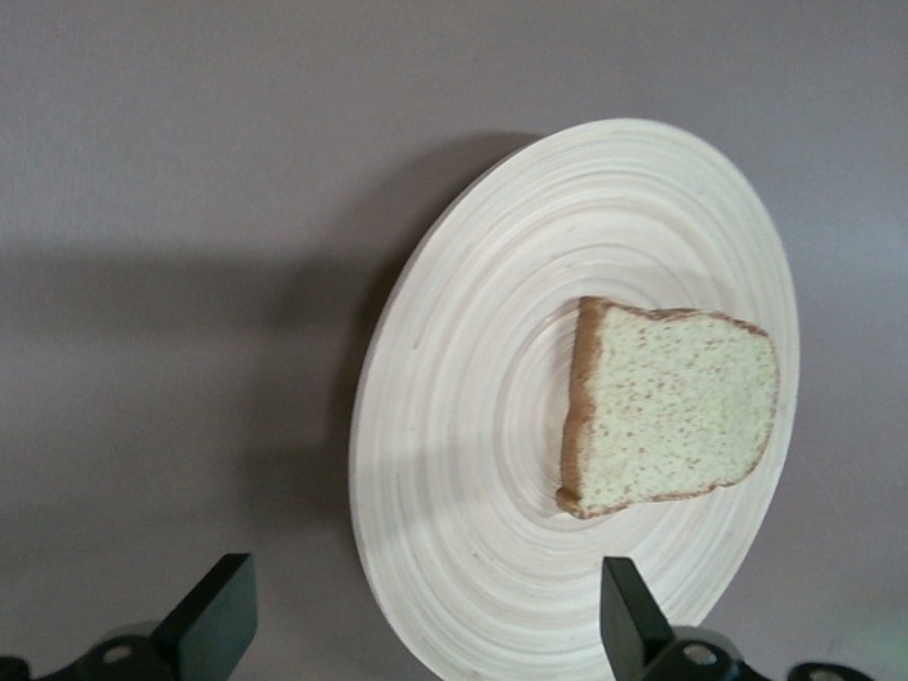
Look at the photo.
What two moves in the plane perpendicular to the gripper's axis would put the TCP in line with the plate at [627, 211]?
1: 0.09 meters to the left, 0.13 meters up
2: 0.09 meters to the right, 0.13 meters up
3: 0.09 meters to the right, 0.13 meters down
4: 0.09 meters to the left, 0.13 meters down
2
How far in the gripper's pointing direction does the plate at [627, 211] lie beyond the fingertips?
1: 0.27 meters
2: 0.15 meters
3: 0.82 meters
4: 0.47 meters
2
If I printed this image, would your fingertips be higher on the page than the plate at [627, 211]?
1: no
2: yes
1
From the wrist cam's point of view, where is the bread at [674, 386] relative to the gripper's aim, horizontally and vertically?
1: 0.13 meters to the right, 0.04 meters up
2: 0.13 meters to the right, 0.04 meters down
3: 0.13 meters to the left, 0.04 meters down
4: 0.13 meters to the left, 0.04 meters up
1
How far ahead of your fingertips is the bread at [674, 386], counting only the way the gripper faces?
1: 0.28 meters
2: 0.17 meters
2
